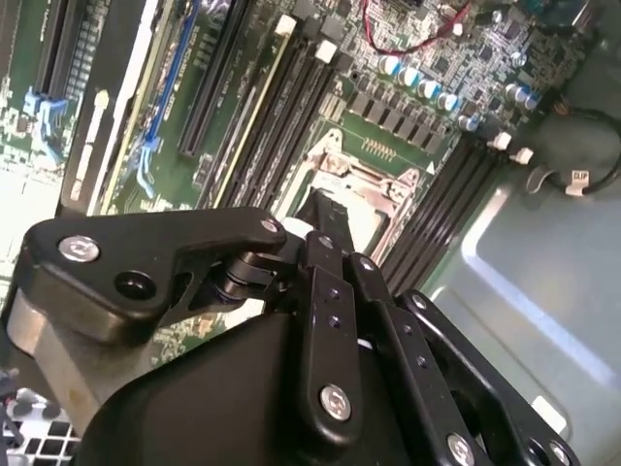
1. How far away from the viewer does the point at column 274, row 224 sit?
a: 0.116 m
b: 0.222 m
a
2. between the point at column 399, row 291 and the point at column 565, row 239 which is further from camera
a: the point at column 565, row 239
b: the point at column 399, row 291
b
3. whats closer to the camera the point at column 52, row 267 or the point at column 333, row 35
a: the point at column 52, row 267
b: the point at column 333, row 35
a
4. Looking at this photo, what's the depth of the point at column 565, row 52?
a: 0.784 m
b: 0.114 m
c: 0.217 m
d: 0.412 m
c
5. Is the point at column 149, row 100 more distant from the camera than 0.06 m?
a: Yes
b: No
a
